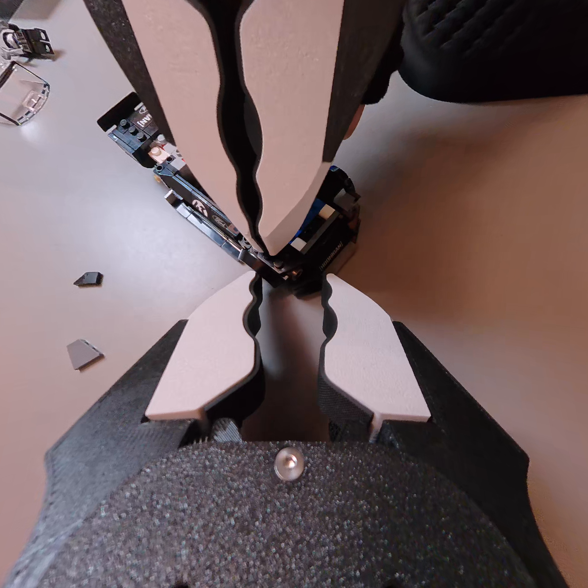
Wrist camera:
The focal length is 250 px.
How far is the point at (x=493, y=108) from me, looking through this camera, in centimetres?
about 18.4 centimetres

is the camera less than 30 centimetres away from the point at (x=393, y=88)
yep

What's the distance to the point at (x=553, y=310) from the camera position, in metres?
about 0.140 metres

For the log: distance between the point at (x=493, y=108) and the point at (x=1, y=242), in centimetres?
about 36.6 centimetres

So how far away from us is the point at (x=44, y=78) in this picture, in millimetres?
about 218 millimetres

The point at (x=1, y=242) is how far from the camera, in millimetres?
about 171 millimetres

